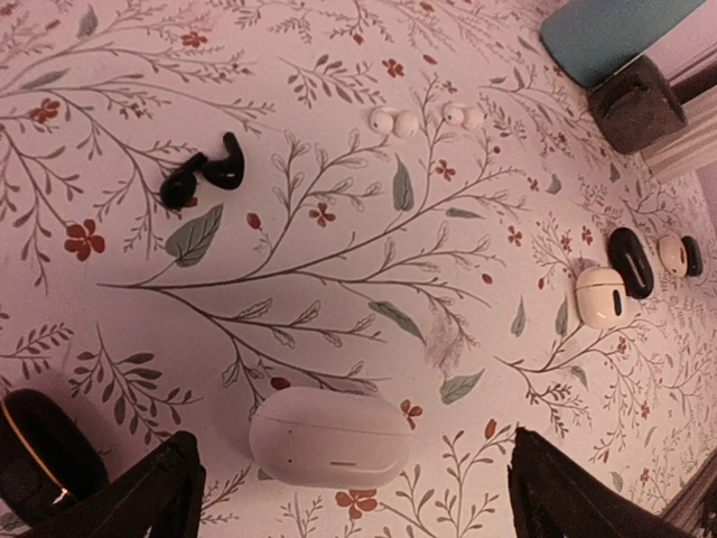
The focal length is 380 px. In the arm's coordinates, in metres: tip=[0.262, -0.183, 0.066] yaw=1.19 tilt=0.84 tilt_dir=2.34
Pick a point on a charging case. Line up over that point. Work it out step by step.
Charging case: at (315, 437)
Spot straight below the gripper: (310, 436)
Offset right in the image ~ 0.001 m
Offset up in the image ~ -0.001 m
Image right, in the arm's axes = (cos(yaw), sin(yaw)) = (cos(1.19), sin(1.19)) = (0.372, 0.928)
Image up, in the arm's axes = (-sin(yaw), cos(yaw)) = (-0.928, 0.372)
Move = offset right * image right + offset up * image up = 0.001 * (0.372, 0.928) + (-0.001) * (-0.928, 0.372) = (0.001, 0.001) m
Goal = tip + move = (0.262, -0.183) + (0.001, 0.001) = (0.263, -0.182) m
Distance to move = sqrt(0.001**2 + 0.001**2) = 0.001 m
Lined up before the move (within 0.02 m)? 0.001 < 0.02, so yes
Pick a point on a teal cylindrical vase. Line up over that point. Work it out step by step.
Teal cylindrical vase: at (590, 36)
Spot straight below the gripper: (310, 436)
Offset right in the image ~ 0.264 m
Offset up in the image ~ 0.329 m
Image right, in the arm's axes = (cos(yaw), sin(yaw)) = (cos(1.19), sin(1.19)) = (0.372, 0.928)
Image up, in the arm's axes = (-sin(yaw), cos(yaw)) = (-0.928, 0.372)
Move = offset right * image right + offset up * image up = 0.264 * (0.372, 0.928) + 0.329 * (-0.928, 0.372) = (-0.207, 0.367) m
Goal = tip + move = (0.262, -0.183) + (-0.207, 0.367) = (0.055, 0.184) m
Distance to move = sqrt((-0.207)**2 + 0.367**2) = 0.421 m
Lined up before the move (within 0.02 m)? 0.421 >= 0.02, so no
